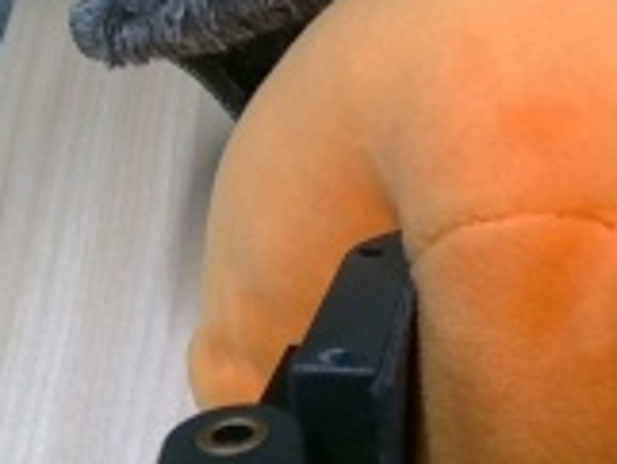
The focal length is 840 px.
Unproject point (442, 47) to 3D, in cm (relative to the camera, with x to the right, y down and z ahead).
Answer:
(1.4, -2.0, 8.9)

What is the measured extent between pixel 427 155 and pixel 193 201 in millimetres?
161

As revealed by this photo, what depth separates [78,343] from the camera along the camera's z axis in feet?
0.695

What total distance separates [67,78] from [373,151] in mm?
198

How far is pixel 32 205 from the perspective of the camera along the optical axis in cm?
24.0

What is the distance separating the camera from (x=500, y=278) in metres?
0.075

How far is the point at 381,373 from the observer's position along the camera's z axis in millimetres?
71

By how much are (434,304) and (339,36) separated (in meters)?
0.040

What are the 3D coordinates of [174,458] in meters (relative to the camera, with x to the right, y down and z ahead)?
(-0.010, 0.017, 0.068)

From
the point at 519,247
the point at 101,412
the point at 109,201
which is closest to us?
the point at 519,247

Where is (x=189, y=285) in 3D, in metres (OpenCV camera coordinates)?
(-0.028, 0.014, 0.222)

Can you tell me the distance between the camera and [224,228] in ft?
0.397

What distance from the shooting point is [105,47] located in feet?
0.606

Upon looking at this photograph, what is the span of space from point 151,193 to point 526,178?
176 mm

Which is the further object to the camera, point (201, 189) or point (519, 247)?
point (201, 189)

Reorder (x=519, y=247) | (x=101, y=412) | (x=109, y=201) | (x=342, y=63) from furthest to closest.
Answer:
(x=109, y=201), (x=101, y=412), (x=342, y=63), (x=519, y=247)

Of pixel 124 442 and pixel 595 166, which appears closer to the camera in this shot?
pixel 595 166

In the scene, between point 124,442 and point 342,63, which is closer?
point 342,63

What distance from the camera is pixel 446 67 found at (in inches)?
3.45

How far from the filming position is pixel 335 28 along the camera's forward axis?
10.6 centimetres

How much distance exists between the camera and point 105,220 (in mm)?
236

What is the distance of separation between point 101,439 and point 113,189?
0.244ft

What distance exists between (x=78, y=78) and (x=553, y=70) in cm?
21.4
